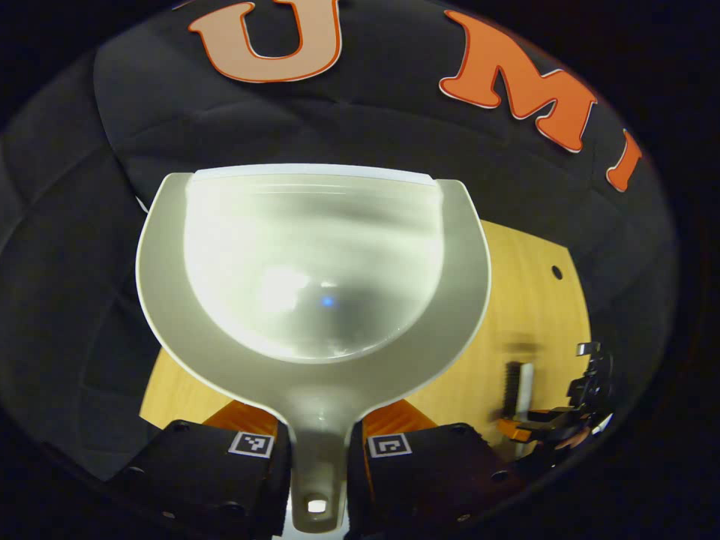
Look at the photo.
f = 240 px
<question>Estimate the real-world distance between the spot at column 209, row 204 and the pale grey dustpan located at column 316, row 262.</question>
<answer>~0.091 m</answer>
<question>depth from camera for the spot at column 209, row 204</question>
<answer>Estimated at 0.139 m.</answer>
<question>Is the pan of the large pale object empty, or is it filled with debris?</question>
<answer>The pan appears to be empty.</answer>
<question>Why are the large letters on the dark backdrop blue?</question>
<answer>They are not blue; they are orange.</answer>
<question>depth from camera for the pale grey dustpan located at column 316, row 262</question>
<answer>The camera is 0.155 m from the pale grey dustpan located at column 316, row 262.</answer>
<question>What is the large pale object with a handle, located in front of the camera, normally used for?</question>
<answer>Collecting swept dirt and debris.</answer>
